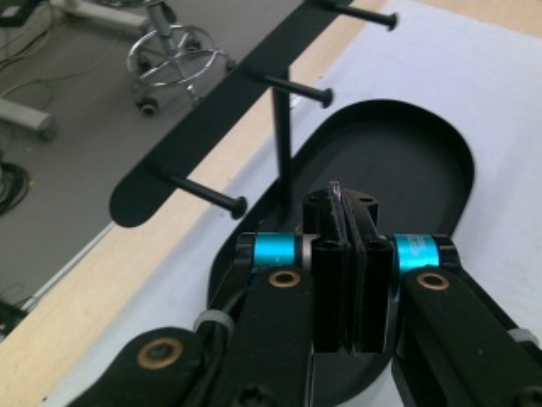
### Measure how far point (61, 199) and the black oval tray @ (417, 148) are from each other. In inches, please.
about 52.4 inches

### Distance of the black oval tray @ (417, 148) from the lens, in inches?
about 14.1 inches

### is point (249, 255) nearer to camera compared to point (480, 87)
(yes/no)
yes

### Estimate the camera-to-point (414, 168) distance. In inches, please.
about 13.7 inches

